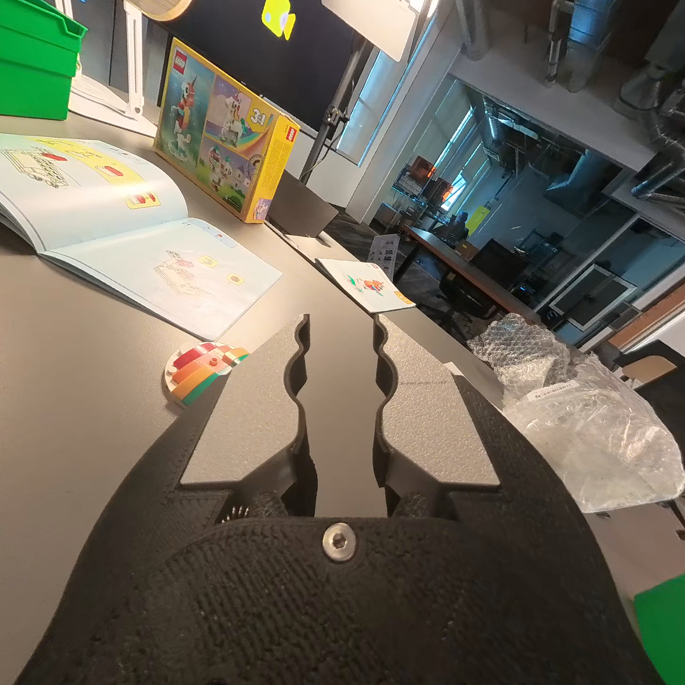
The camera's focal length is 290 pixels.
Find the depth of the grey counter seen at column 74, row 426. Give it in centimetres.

13.2 cm

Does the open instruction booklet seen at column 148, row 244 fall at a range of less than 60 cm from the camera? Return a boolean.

true

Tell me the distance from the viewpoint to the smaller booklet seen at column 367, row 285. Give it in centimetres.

48.0 cm

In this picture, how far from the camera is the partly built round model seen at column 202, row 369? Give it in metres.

0.179 m

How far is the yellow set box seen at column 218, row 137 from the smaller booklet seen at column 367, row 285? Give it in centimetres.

29.0 cm

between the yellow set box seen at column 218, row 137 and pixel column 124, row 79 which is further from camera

pixel column 124, row 79

